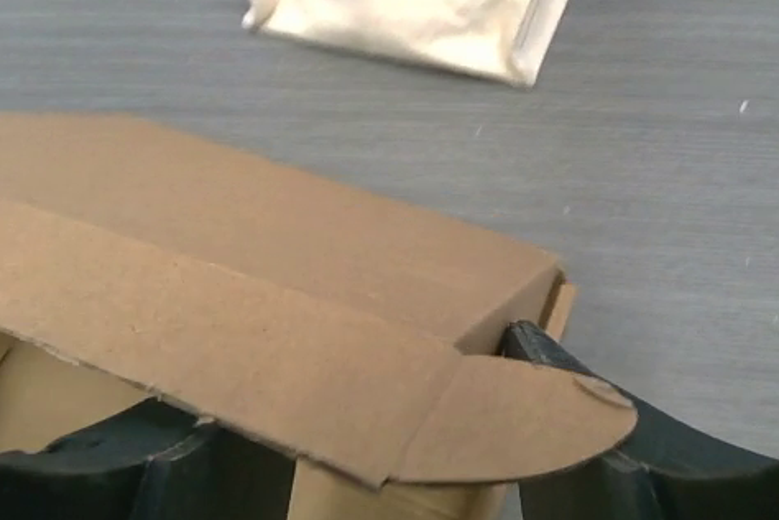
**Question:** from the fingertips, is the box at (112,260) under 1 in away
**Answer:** No.

